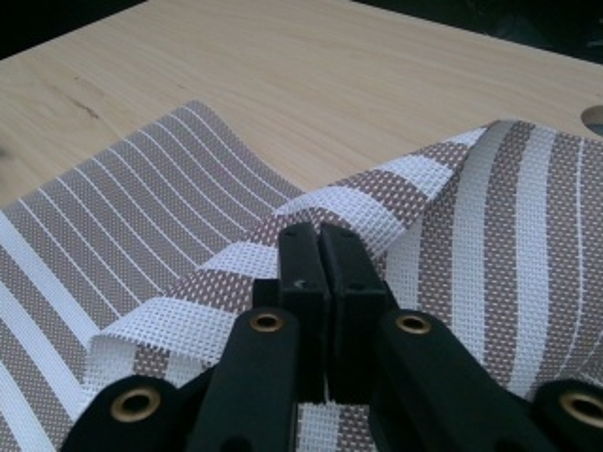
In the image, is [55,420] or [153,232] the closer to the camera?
[55,420]

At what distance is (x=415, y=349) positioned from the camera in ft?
0.207

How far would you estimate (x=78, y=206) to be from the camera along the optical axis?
0.821 feet

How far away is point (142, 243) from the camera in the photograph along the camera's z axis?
25.3cm

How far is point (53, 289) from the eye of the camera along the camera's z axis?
0.229m

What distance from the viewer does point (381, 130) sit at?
0.331m

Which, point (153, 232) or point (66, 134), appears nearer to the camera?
point (153, 232)

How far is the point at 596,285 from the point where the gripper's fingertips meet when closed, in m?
0.120

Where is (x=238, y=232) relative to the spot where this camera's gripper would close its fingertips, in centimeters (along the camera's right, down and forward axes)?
(-4.2, -0.2, 14.9)

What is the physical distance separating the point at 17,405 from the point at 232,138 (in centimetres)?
21.0

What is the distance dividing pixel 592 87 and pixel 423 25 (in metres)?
0.180

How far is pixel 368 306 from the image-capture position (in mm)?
73

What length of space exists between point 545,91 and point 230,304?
14.16 inches

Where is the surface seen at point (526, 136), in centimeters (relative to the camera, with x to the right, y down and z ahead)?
(9.9, -4.0, 18.7)

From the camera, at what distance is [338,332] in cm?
7.5

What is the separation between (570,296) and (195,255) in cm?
19.0

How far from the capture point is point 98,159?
26.8 cm

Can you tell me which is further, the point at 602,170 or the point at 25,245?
the point at 25,245

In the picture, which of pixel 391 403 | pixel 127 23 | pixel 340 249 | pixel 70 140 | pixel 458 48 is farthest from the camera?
pixel 127 23

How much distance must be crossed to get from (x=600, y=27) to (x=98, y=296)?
7.953ft

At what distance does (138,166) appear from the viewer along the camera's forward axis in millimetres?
272

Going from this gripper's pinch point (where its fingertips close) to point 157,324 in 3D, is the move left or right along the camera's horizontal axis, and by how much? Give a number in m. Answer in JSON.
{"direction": "left", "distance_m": 0.041}

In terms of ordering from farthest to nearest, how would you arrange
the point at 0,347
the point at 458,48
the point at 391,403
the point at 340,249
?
the point at 458,48, the point at 0,347, the point at 340,249, the point at 391,403

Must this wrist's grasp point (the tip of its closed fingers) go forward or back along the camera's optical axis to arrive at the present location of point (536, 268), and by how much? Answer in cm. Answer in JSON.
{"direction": "forward", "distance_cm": 5.2}

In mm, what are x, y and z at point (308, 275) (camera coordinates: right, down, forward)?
(1, 10, 81)

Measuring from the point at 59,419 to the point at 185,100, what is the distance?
0.281 meters

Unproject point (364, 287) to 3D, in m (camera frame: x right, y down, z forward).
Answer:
(0.011, 0.011, 0.074)
